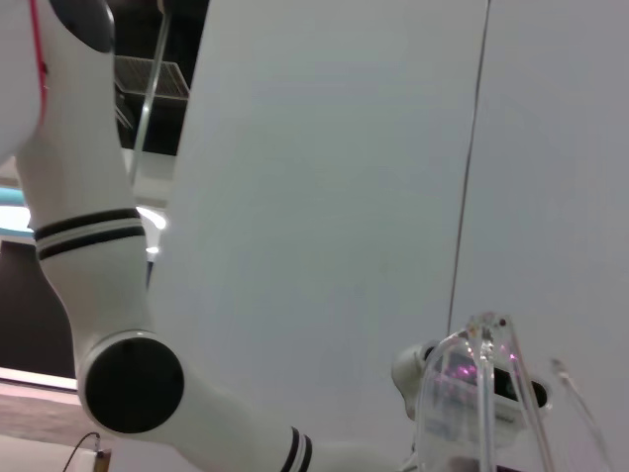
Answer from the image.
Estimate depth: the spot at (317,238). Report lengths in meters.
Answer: 0.848 m
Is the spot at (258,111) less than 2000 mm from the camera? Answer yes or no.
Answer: Yes
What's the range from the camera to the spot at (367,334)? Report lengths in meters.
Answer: 0.805 m
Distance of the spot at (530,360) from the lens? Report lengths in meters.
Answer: 0.799 m
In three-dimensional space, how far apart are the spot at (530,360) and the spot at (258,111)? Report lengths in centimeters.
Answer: 52.3 cm
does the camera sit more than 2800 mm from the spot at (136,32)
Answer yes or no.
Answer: Yes
